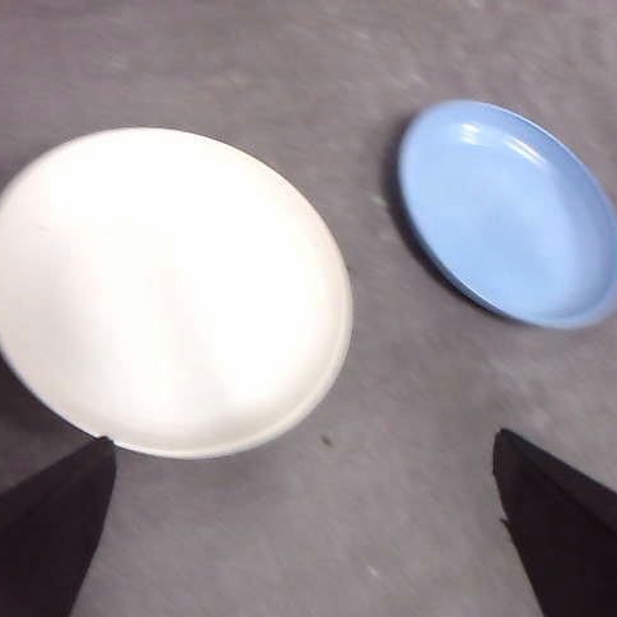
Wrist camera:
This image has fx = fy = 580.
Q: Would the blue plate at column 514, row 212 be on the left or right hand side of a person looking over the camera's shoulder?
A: Right.
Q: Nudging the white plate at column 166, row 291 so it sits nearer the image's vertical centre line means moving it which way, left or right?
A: Right.
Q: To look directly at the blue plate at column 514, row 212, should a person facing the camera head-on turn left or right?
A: Left.
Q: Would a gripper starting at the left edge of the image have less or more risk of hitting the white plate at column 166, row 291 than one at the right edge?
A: More.
